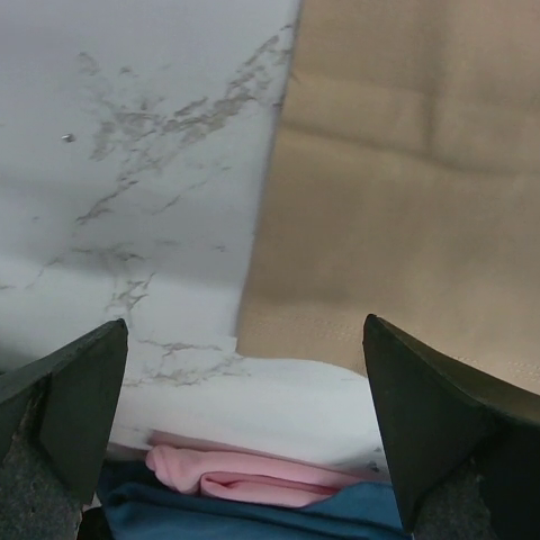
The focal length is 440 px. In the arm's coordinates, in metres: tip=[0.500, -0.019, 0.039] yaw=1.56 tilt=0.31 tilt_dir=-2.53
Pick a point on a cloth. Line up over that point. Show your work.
Cloth: at (433, 201)
Going straight down, the gripper lands at: (255, 282)
Offset right in the picture ~ 0.058 m
Offset up in the picture ~ 0.039 m
Picture right, in the arm's axes = (cos(yaw), sin(yaw)) = (cos(1.56), sin(1.56)) = (0.011, 1.000)
Picture up, in the arm's axes = (-sin(yaw), cos(yaw)) = (-1.000, 0.011)
Move = offset right * picture right + offset up * picture up = 0.058 * (0.011, 1.000) + 0.039 * (-1.000, 0.011) = (-0.038, 0.058) m
New position = tip + move = (0.500, -0.019) + (-0.038, 0.058) = (0.462, 0.039) m
Length of the move = sqrt((-0.038)**2 + 0.058**2) = 0.069 m
Lined up before the move (within 0.02 m)? 0.069 >= 0.02, so no
